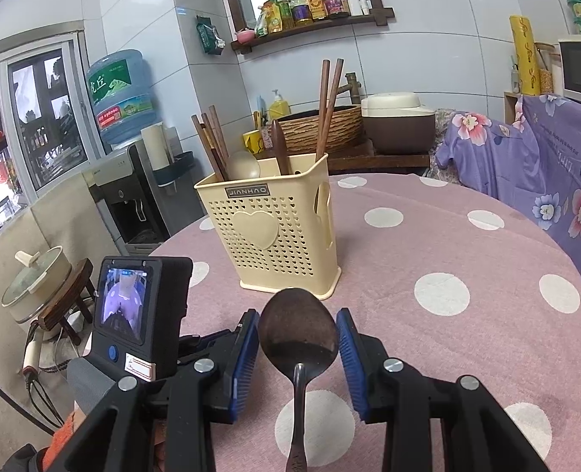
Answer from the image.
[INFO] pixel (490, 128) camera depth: 567 mm
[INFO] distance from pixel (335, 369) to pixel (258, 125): 1224 mm
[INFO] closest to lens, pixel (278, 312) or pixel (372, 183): Pixel (278, 312)
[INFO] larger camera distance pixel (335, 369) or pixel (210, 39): Pixel (210, 39)
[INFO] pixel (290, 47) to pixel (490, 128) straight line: 955 mm
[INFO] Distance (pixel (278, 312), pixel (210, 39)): 1186 mm
